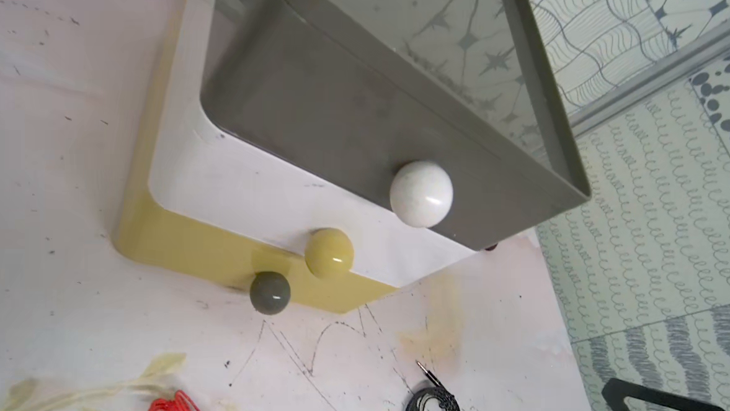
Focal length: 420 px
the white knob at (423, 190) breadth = 29 mm
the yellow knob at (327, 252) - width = 29 mm
